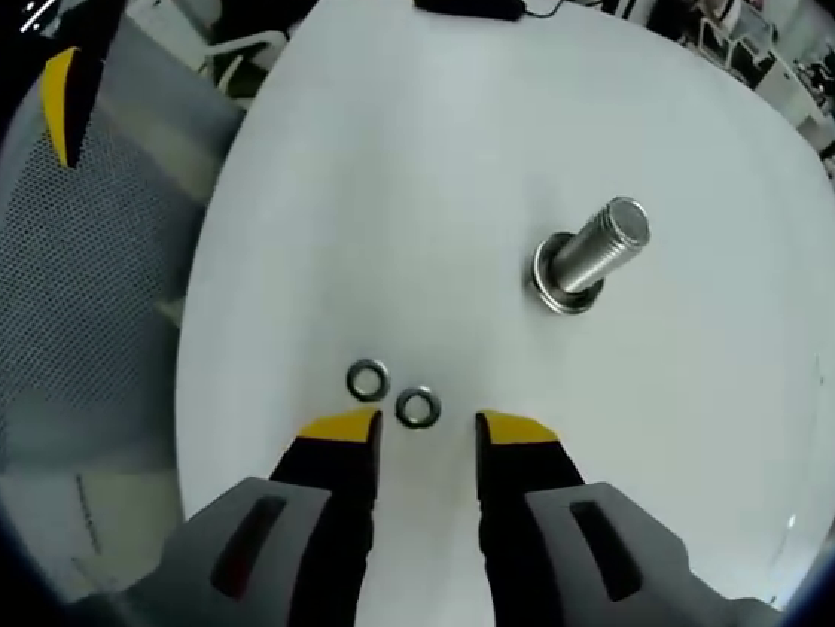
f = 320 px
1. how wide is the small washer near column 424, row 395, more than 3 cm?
No
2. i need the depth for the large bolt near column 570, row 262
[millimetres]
About 110 mm from the camera.
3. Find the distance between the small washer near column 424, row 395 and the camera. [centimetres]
13.0 cm or so.
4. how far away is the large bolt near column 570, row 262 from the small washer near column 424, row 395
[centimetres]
approx 8.2 cm
